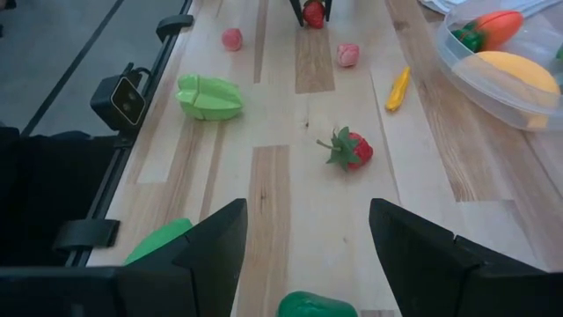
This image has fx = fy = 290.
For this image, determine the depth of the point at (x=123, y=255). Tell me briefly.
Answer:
Around 249 millimetres.
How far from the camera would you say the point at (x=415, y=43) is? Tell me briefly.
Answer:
354 millimetres.
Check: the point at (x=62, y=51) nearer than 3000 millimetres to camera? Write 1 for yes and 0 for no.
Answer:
1
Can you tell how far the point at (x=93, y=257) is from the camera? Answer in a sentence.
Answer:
I'd say 252 millimetres.
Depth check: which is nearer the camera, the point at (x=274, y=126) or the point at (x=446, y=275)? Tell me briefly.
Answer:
Going with the point at (x=446, y=275).
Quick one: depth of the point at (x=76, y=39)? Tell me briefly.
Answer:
2301 millimetres or so.
